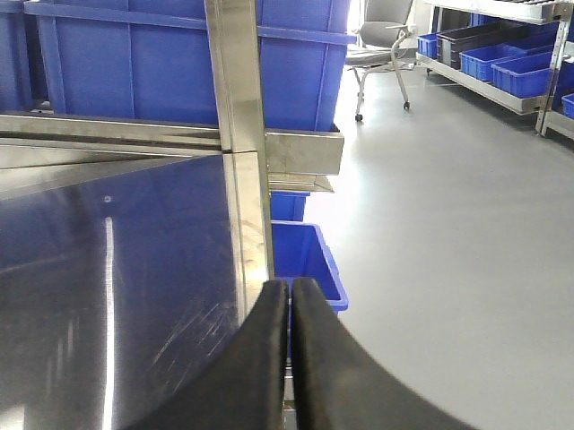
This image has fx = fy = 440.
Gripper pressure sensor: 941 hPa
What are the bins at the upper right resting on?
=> Metal shelves
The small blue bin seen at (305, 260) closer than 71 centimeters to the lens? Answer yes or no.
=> No
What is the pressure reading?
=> The gripper pressure sensor reads 941 hPa.
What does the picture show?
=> It shows an indoor space with a grey floor, metal frames and shelving, blue bins and a wheeled chair, with a dark gripper at the bottom edge.
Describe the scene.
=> A dark, glossy panel in a metal frame stands on the left, with blue panels or bins behind it. A blue bin sits low beside the frame on a plain grey floor. At the back right there are metal shelves with blue bins and a grey chair on wheels.
